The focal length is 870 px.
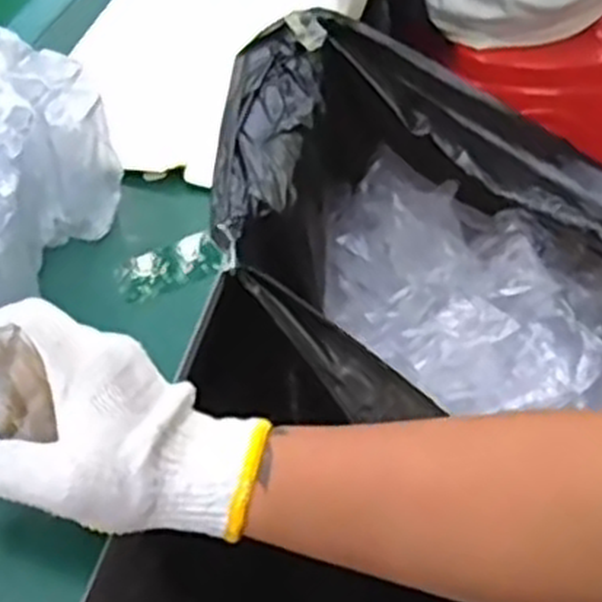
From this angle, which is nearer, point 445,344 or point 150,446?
point 150,446

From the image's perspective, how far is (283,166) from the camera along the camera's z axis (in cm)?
68.1

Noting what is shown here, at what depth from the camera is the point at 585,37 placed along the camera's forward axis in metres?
1.29

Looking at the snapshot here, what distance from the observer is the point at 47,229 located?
594 millimetres

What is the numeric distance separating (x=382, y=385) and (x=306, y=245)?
12.5 cm

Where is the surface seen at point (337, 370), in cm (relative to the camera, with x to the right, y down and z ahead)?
(2.5, 4.9, 62.5)

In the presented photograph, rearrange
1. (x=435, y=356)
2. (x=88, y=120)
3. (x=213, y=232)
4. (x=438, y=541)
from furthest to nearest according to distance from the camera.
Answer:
(x=435, y=356)
(x=213, y=232)
(x=88, y=120)
(x=438, y=541)

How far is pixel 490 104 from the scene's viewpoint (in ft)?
2.64

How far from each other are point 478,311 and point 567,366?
0.277 ft

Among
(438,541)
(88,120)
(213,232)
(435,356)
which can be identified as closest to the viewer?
(438,541)

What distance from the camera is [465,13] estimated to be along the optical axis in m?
1.28

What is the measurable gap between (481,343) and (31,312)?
1.398ft

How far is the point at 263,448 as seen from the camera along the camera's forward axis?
44.2 centimetres

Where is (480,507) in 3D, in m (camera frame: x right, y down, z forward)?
(0.081, 0.094, 0.413)

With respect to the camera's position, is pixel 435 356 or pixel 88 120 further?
pixel 435 356

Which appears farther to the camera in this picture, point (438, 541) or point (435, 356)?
point (435, 356)

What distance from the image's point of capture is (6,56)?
58.9cm

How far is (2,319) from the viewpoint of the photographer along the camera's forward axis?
1.409 feet

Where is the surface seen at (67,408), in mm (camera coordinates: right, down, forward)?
(-113, 52, 425)

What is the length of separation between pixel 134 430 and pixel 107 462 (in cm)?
2.0

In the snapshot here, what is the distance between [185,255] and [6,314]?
18.9 cm

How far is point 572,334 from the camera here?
0.75 meters

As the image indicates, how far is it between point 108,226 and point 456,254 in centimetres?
37.4
